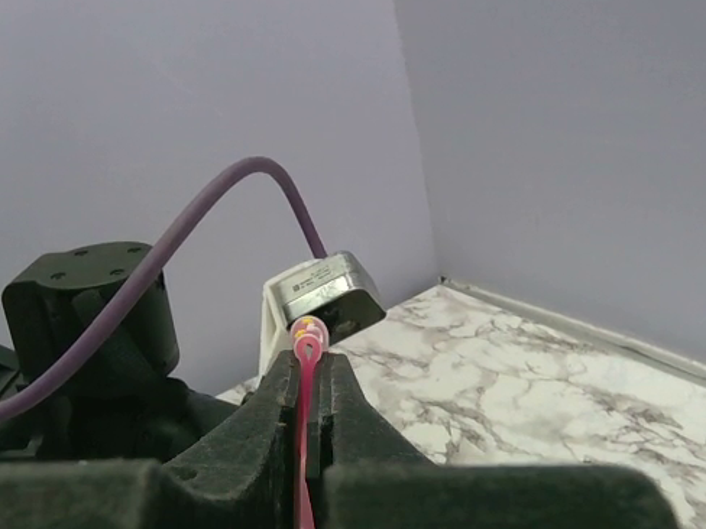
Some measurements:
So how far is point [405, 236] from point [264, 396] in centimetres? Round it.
83 centimeters.
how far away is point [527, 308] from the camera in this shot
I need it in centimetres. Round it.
81 centimeters.
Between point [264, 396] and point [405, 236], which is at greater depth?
Point [405, 236].
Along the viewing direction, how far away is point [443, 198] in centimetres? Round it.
91 centimeters.
